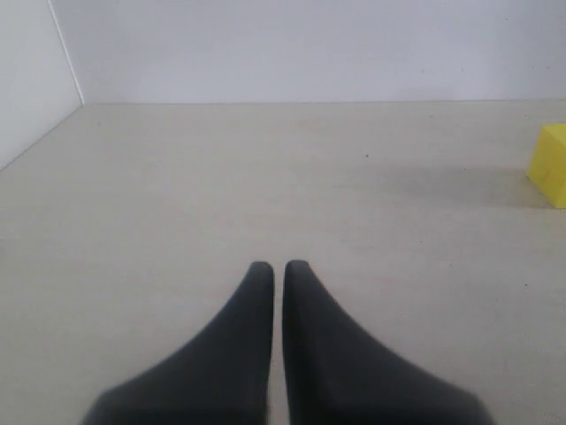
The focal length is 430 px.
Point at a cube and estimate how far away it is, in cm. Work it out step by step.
Position in the image: (549, 163)
Endpoints: (546, 124), (546, 199)
Size in the image = 199 - 124 = 75 px
True size ≈ 7.4 cm
Distance = focal length * true size / size in the image = 430 * 7.4 / 75 = 42.4 cm
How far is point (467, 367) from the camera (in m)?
0.287
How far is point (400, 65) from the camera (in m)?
0.631
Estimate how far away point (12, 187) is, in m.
0.527
